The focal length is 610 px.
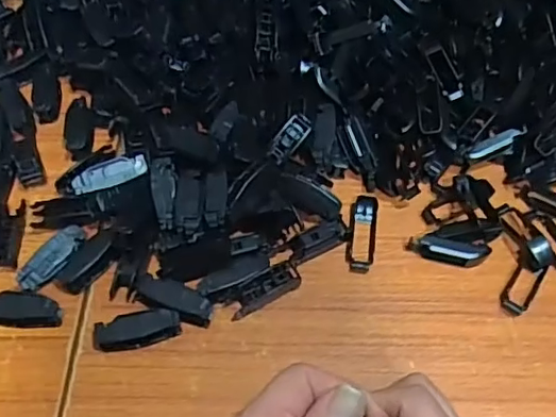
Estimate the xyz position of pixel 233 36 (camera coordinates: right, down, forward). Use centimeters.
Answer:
(-3.3, -12.7, 45.2)

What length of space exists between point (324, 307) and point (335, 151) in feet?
0.379

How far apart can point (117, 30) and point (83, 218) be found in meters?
0.159

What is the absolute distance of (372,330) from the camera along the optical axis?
39.2cm

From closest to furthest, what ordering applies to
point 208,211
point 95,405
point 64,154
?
point 95,405
point 208,211
point 64,154

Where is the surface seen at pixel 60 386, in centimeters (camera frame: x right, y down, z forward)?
(-12.7, 10.4, 36.7)

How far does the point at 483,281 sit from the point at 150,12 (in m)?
0.322

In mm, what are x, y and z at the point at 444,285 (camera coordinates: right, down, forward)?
(114, 53, 409)

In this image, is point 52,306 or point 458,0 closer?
point 52,306

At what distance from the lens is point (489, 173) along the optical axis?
18.13 inches

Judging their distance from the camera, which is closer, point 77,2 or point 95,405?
point 95,405

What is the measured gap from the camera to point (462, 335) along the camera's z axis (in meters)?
0.388

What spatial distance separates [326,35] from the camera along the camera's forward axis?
18.54 inches

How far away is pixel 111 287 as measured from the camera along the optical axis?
1.296ft

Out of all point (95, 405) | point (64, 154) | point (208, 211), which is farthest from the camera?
point (64, 154)

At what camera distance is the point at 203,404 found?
14.29 inches

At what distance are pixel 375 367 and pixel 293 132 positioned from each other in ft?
0.550

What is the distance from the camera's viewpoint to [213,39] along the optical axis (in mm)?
443

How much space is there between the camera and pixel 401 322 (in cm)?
39.4

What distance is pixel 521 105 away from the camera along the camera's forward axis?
455 mm

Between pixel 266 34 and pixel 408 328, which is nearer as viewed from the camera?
pixel 408 328

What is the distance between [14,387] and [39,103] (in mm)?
213

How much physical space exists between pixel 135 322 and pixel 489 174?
280mm
